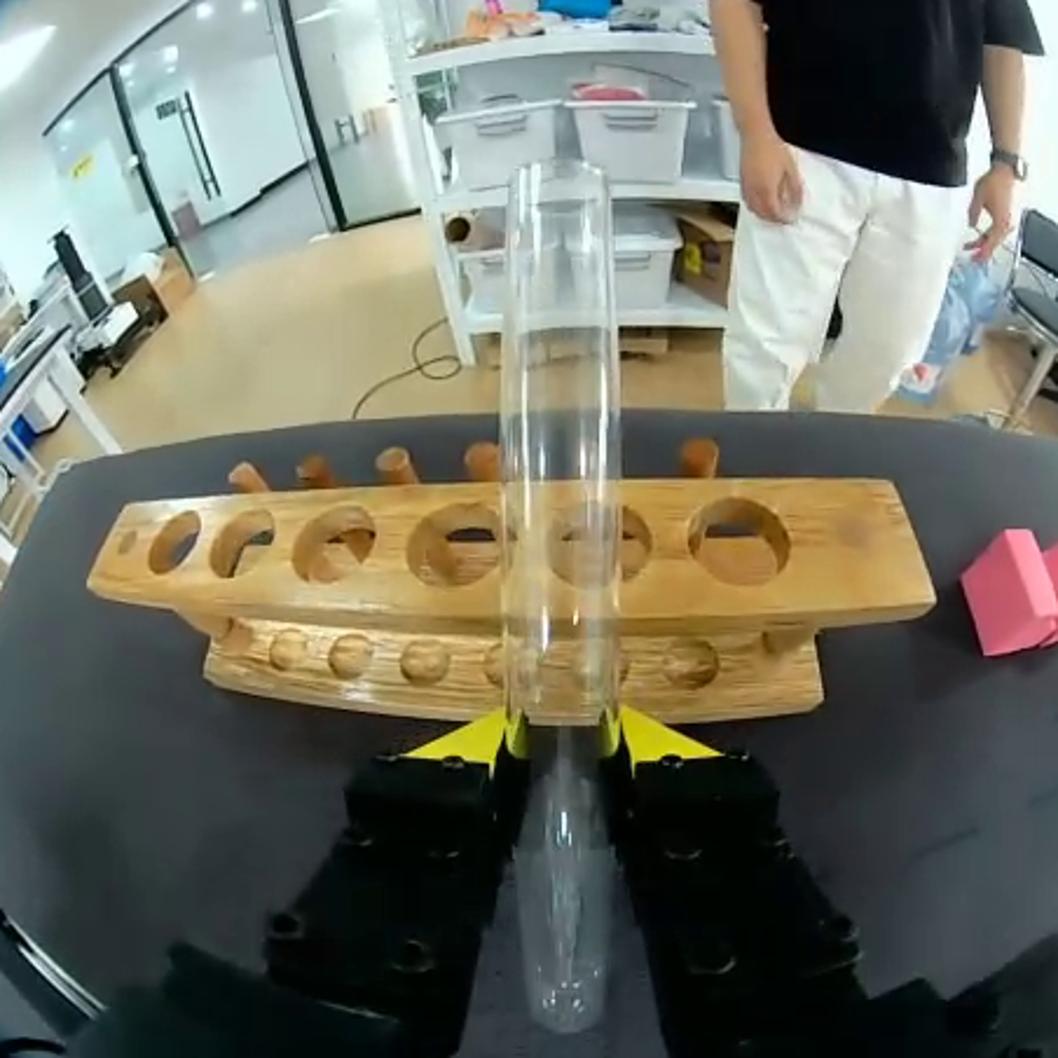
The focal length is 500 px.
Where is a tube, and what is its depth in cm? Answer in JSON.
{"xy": [558, 396], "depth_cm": 8.6}
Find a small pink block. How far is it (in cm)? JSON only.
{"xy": [995, 591], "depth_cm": 15.1}
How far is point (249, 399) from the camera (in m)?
1.59
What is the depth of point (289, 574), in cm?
10.0
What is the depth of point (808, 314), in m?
0.73
